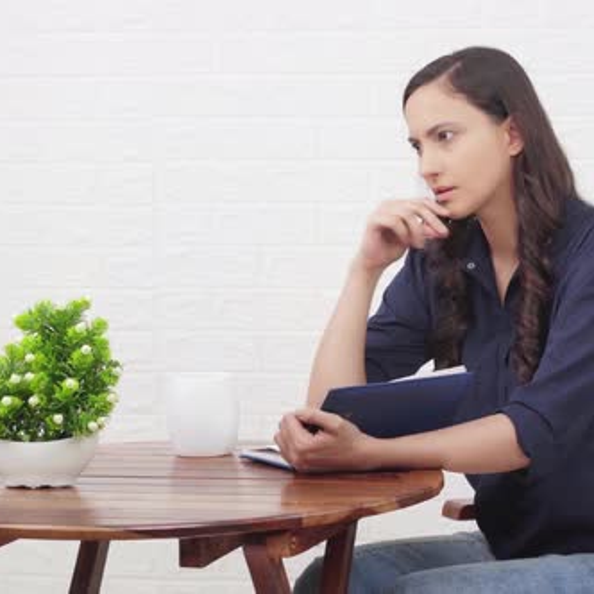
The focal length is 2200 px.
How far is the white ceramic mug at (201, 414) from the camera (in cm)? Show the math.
Endpoints: (201, 371), (201, 457)
True size ≈ 10.2 cm
Apparent size = 457 - 371 = 86 px
Distance = focal length * true size / apparent size = 2200 * 10.2 / 86 = 260.9 cm
